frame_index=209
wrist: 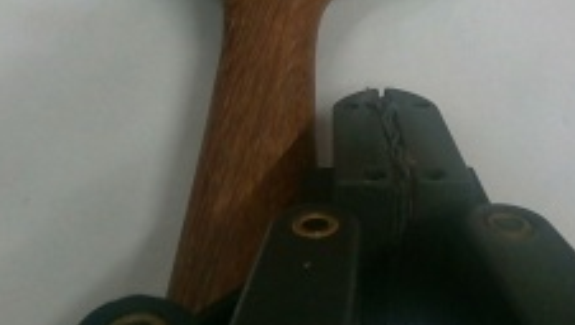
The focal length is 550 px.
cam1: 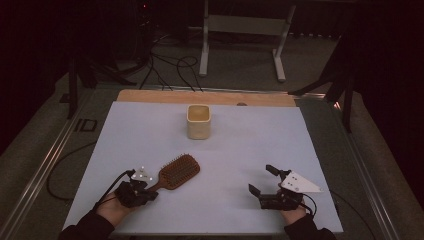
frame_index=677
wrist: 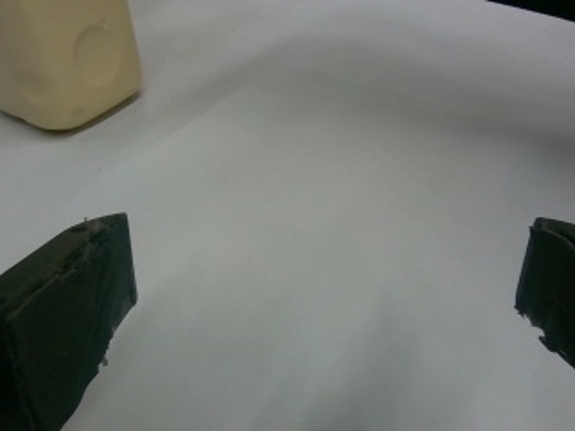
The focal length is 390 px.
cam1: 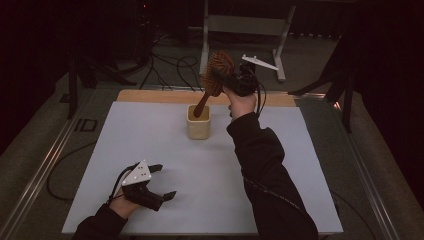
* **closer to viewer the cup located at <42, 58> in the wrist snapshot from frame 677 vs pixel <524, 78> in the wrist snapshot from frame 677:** The cup located at <42, 58> in the wrist snapshot from frame 677.
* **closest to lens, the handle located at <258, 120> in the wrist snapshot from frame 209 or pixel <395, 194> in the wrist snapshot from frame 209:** Pixel <395, 194> in the wrist snapshot from frame 209.
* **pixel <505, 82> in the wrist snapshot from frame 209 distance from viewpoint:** 4.6 in.
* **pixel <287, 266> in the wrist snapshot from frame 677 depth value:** 7.3 in.
